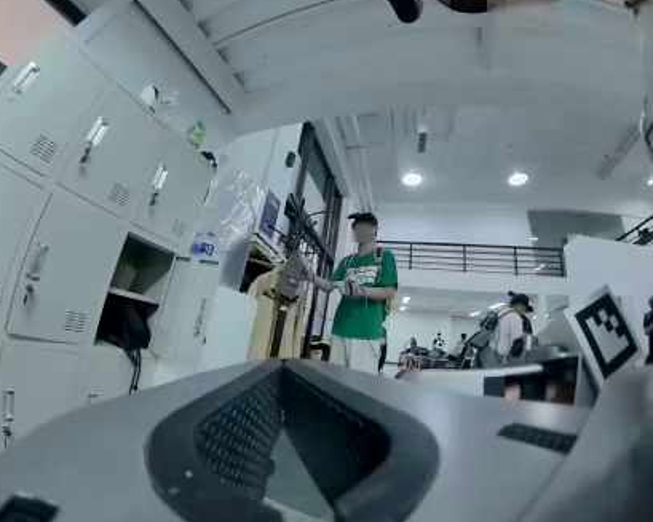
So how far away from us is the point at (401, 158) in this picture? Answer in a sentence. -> It's about 5.40m away.
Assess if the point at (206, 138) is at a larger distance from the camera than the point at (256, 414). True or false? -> true
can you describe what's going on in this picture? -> a person in a black cap and green top stands in a bright room near some light-coloured lockers, with another person in the background and a black and white square marker on the right, all seen from just above a gripper.
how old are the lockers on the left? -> i can't tell how old the lockers are just from the photo.
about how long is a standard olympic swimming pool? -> 50 metres
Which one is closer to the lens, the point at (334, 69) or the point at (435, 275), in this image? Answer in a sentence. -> The point at (334, 69) is closer to the camera.
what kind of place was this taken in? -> it's an indoor space with white walls, a row of lockers and an upper level with a railing.
